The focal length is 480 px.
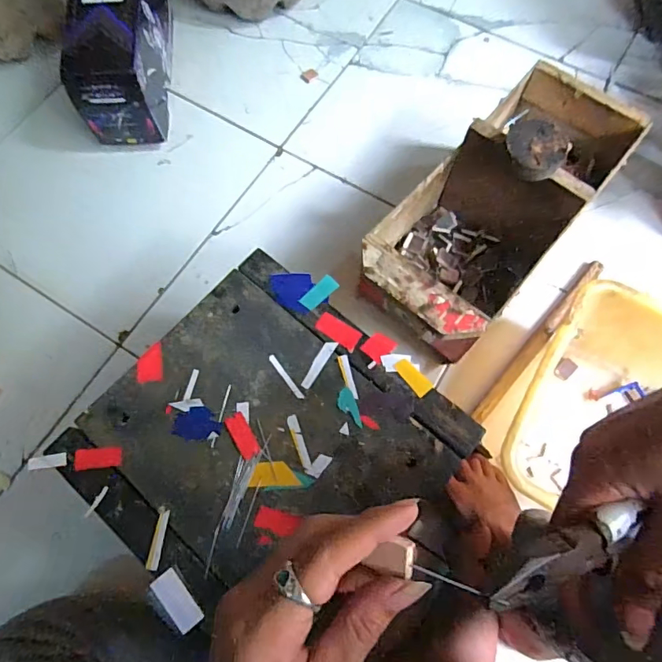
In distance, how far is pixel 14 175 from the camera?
28.22 inches

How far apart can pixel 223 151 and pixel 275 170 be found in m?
0.093

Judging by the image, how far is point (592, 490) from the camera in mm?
237

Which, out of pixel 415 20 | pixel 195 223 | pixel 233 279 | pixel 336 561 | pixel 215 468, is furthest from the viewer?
pixel 415 20

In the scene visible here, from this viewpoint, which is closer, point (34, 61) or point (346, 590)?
point (346, 590)

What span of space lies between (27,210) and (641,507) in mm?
804

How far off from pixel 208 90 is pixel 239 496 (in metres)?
0.667

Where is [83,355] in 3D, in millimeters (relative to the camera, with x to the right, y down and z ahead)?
(-341, 33, 646)

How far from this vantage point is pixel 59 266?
0.680m

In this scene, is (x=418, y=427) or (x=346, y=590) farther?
(x=418, y=427)

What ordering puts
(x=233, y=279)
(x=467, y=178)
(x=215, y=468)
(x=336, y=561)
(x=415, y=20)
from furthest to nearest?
(x=415, y=20) > (x=467, y=178) > (x=233, y=279) > (x=215, y=468) > (x=336, y=561)

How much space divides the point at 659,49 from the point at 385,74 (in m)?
0.447

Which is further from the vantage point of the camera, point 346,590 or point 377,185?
point 377,185

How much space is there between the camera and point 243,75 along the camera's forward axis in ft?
2.618

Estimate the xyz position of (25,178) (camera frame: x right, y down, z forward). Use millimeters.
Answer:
(-467, -233, 715)

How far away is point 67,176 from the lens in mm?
720

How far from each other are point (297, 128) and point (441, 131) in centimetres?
23.4

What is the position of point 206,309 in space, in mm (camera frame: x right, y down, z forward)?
(-120, -20, 454)

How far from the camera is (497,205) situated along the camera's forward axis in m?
0.616

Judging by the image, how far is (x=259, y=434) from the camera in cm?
41.6

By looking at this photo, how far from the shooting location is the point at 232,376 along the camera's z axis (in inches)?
17.05

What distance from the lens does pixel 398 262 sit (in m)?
0.507

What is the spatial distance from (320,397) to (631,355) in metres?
0.429
